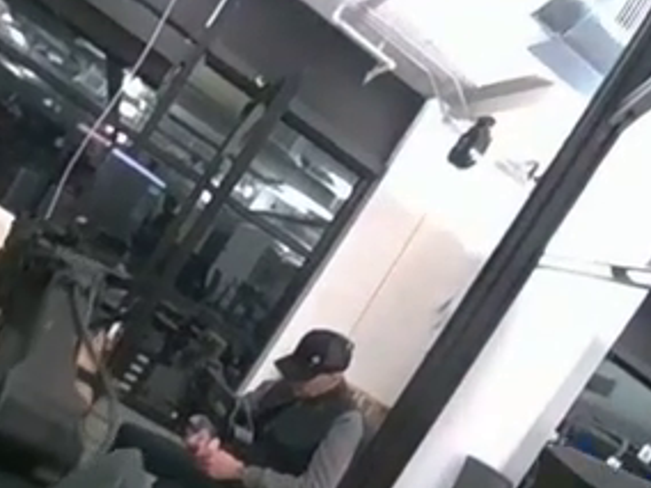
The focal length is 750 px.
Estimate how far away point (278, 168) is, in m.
4.579
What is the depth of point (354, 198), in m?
4.644
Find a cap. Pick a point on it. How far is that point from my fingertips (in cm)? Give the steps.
Where the fingertips would meet: at (353, 473), depth ≈ 11.0 cm
Cap: at (317, 358), depth ≈ 268.5 cm
Forward = object depth - fingertip depth = 268.5 - 11.0 = 257.5 cm
Right of the fingertips ≈ 10.8 cm
Down from the fingertips ≈ 3.4 cm
Straight-line distance = √(forward² + right² + down²) = √(257.5² + 10.8² + 3.4²) = 257.7 cm
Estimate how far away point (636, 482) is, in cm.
9.1
